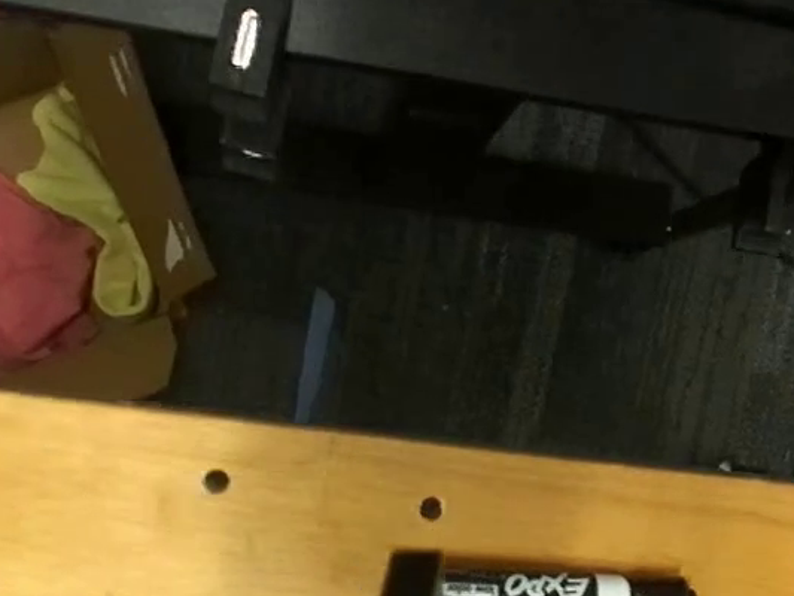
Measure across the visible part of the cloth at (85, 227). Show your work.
Physical size ≈ 25.0 cm
Edges: (33, 110), (126, 317)
Size in the image = √((126 - 33)² + (317 - 110)²) = 227 px
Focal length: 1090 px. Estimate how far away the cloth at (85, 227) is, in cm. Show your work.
Depth = focal length · physical size / size in the image = 1090 · 25.0 / 227 = 120.0 cm
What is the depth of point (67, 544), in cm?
40.9
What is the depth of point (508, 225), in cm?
136.4
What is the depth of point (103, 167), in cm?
120.0
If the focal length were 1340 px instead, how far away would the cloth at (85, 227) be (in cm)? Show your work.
Depth = focal length · physical size / size in the image = 1340 · 25.0 / 227 = 147.6 cm
